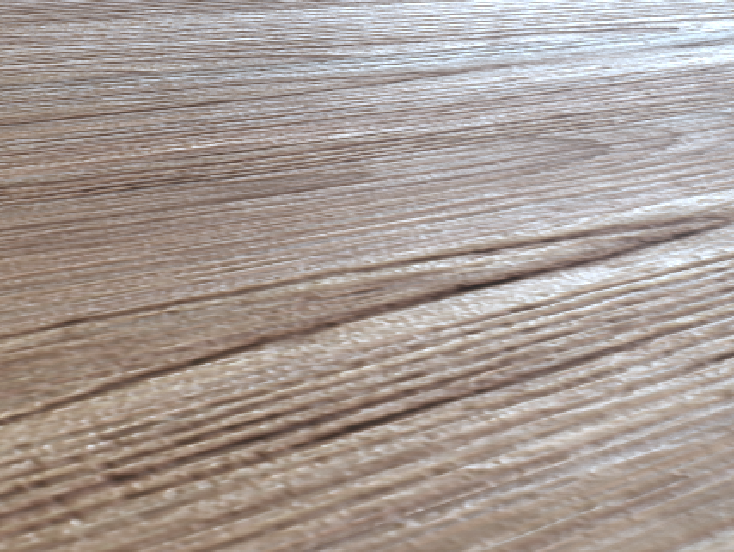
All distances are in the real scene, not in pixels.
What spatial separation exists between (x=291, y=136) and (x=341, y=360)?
14 centimetres

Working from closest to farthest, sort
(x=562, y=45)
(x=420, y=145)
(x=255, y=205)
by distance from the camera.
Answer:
(x=255, y=205), (x=420, y=145), (x=562, y=45)

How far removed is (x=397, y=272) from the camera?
292 mm

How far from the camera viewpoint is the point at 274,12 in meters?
0.55

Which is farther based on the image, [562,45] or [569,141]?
[562,45]

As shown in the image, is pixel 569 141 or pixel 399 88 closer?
pixel 569 141

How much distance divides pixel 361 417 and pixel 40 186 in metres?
0.13

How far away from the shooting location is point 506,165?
0.37 metres

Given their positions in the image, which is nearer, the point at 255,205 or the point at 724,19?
the point at 255,205

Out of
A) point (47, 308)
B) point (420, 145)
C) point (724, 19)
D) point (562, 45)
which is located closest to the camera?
point (47, 308)

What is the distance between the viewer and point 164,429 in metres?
0.22

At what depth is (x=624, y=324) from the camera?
10.8 inches

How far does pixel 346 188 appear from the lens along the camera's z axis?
34 centimetres

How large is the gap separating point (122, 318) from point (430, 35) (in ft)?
0.95

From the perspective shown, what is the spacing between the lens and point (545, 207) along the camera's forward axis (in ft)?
1.11

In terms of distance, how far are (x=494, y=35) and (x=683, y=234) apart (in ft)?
0.75

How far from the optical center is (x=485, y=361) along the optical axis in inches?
10.0

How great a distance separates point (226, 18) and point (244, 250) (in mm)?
251

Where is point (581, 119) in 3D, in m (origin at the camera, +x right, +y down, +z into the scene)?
(0.06, -0.04, 0.42)

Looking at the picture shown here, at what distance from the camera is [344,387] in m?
0.24

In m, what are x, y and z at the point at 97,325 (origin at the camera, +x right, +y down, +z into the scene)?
(-0.04, 0.01, 0.26)

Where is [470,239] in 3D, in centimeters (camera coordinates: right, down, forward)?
(2, -1, 31)

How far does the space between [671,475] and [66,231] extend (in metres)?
0.14
